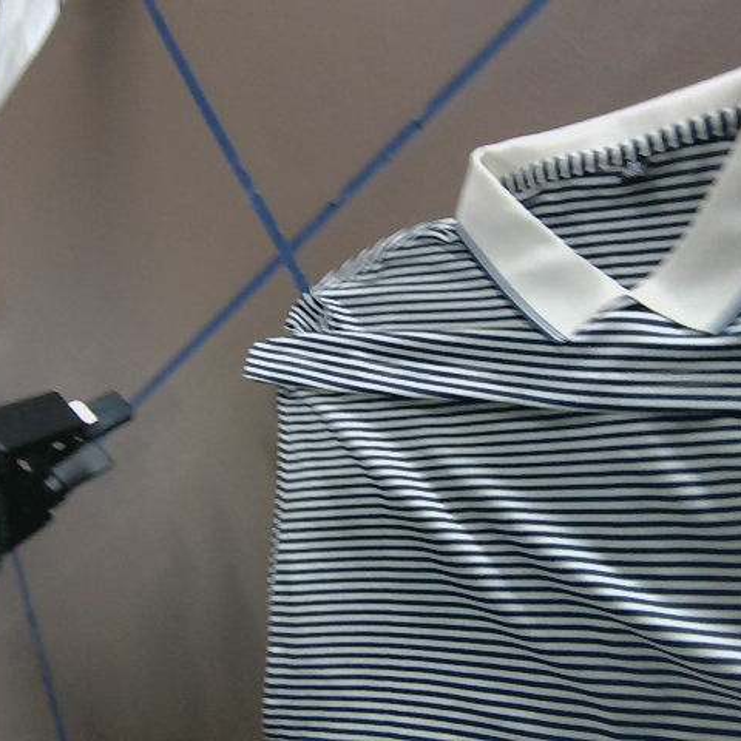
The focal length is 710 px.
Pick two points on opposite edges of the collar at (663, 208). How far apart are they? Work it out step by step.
Physical size ≈ 12.6 cm
Edge pixels: (631, 106), (702, 330)
Size in pixels = √((702 - 631)² + (330 - 106)²) = 235 px
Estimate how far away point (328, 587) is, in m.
0.448
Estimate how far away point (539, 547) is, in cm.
37.9
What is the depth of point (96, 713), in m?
0.579
